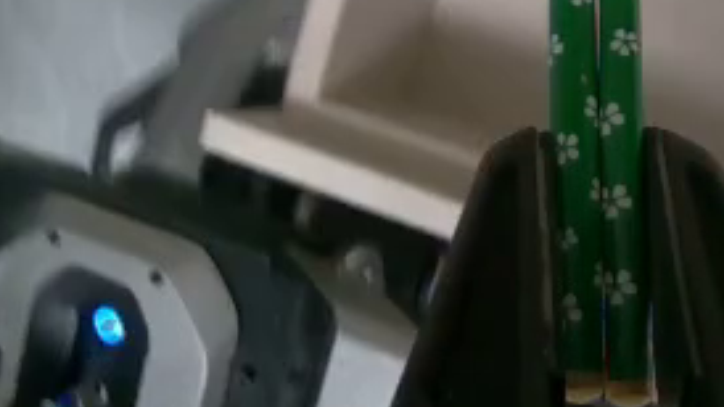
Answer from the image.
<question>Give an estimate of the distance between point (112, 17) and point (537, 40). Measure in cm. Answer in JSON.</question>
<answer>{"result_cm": 67.4}</answer>
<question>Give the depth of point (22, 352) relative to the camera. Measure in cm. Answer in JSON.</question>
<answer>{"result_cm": 41.7}</answer>
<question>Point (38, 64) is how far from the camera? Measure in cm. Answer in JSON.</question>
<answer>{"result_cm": 113.0}</answer>
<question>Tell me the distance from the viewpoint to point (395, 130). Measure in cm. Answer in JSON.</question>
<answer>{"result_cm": 46.0}</answer>
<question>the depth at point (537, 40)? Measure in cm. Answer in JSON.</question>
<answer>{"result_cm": 53.2}</answer>
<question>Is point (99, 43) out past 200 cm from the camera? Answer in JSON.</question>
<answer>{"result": false}</answer>
